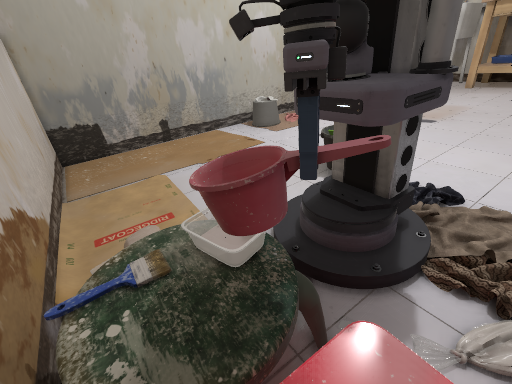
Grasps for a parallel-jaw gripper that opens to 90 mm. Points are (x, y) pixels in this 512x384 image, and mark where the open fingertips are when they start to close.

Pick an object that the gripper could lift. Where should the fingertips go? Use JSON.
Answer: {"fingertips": [[111, 278], [121, 294]]}

